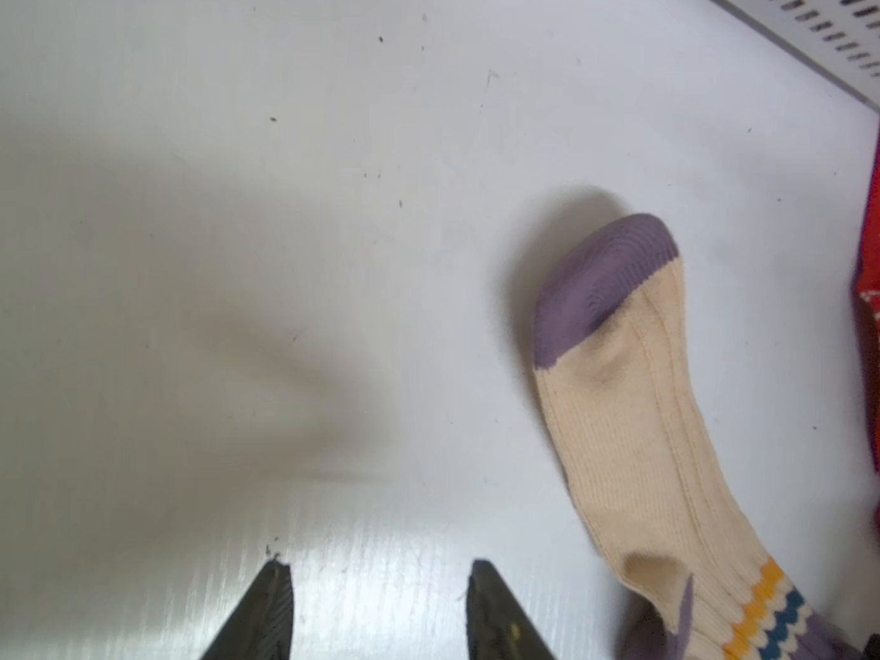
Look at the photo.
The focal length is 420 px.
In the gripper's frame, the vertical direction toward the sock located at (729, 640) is down.
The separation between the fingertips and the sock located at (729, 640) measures 19.4 cm.
